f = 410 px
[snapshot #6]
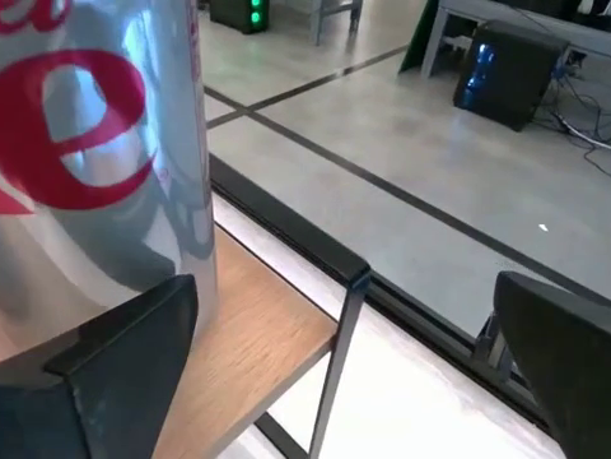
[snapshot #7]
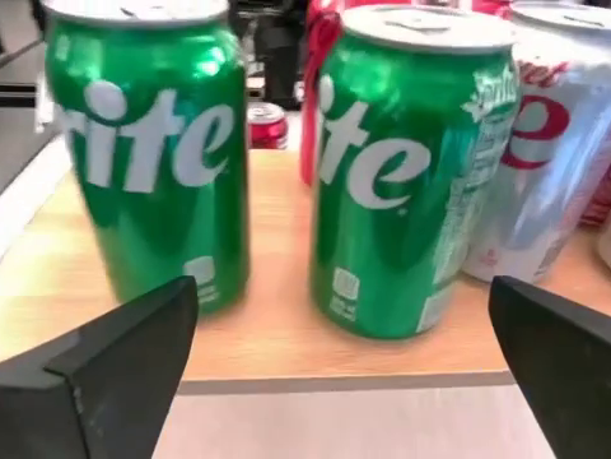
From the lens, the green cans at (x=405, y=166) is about 0.127 m away.
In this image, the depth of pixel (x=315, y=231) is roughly 0.174 m.
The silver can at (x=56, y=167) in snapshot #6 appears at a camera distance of 0.076 m.
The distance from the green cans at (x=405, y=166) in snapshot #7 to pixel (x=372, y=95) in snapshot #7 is 0.024 m.
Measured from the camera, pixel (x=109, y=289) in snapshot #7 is 0.197 m away.
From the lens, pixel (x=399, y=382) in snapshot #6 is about 0.291 m away.
